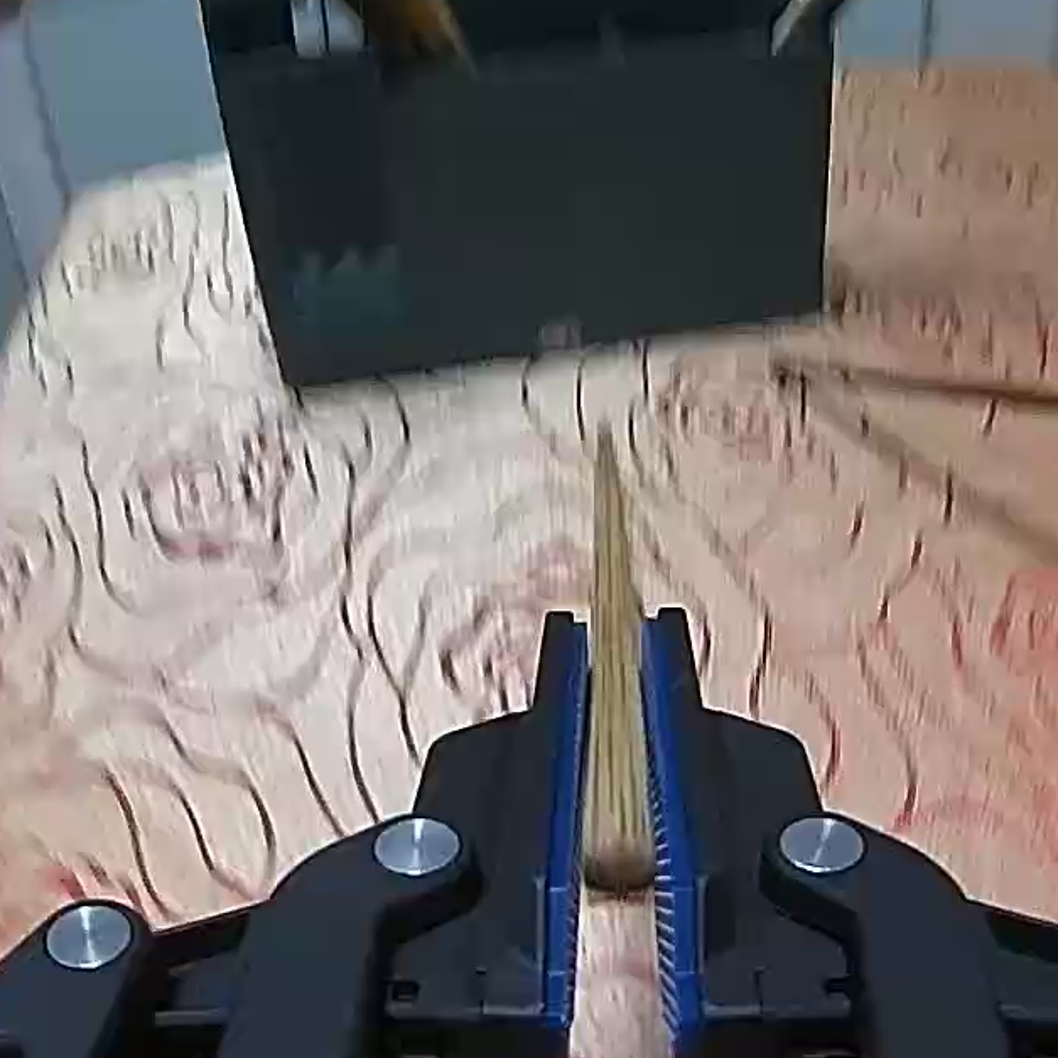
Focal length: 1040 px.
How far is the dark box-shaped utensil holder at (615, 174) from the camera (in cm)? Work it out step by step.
True size ≈ 20.7 cm
Edge pixels: (234, 172), (831, 92)
Size in the image = √((831 − 234)² + (172 − 92)²) = 602 px
Depth = focal length × true size ÷ size in the image = 1040 × 20.7 ÷ 602 = 35.8 cm
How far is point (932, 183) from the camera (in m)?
0.510
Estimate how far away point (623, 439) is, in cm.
34.5
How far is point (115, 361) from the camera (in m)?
0.409
